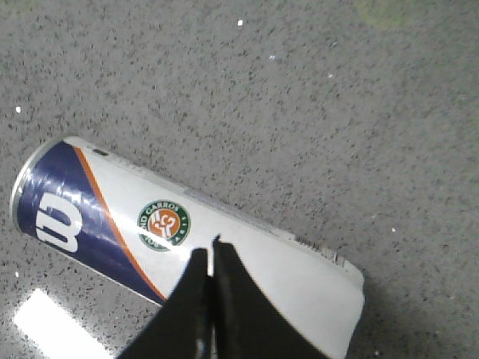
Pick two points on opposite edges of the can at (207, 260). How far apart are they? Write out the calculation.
True span ~ 20.6 cm
Opposite edges: (18, 175), (355, 326)
Apparent span = sqrt((355 - 18)**2 + (326 - 175)**2) = 369 px
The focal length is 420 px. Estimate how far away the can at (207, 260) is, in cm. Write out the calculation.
Depth = focal length * true span / apparent span = 420 * 20.6 / 369 = 23.4 cm
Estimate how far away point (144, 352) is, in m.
0.07
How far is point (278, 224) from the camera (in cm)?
31.0
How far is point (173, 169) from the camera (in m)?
0.33
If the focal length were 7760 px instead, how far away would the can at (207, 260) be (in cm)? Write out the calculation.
Depth = focal length * true span / apparent span = 7760 * 20.6 / 369 = 433.2 cm
